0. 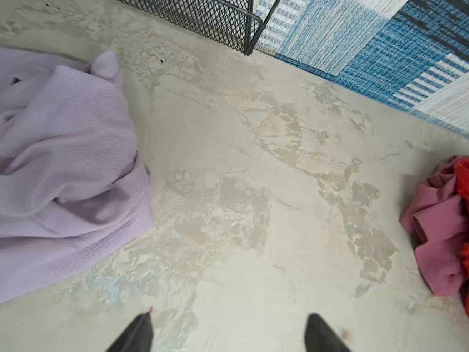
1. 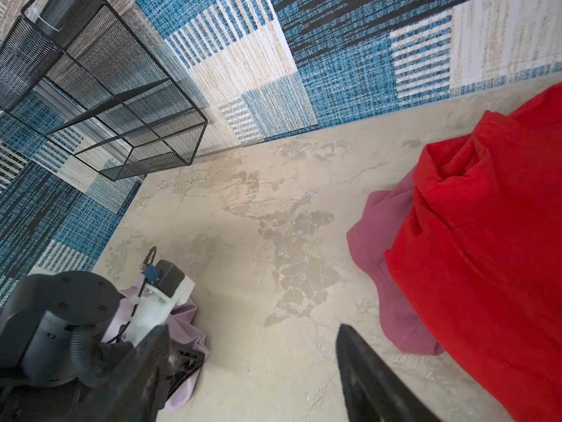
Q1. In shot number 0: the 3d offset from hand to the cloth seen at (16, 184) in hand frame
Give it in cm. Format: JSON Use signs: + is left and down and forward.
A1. {"left_cm": 16.6, "down_cm": -0.8, "forward_cm": 11.3}

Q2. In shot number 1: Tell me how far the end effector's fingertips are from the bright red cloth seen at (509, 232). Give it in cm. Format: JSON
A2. {"answer_cm": 21.8}

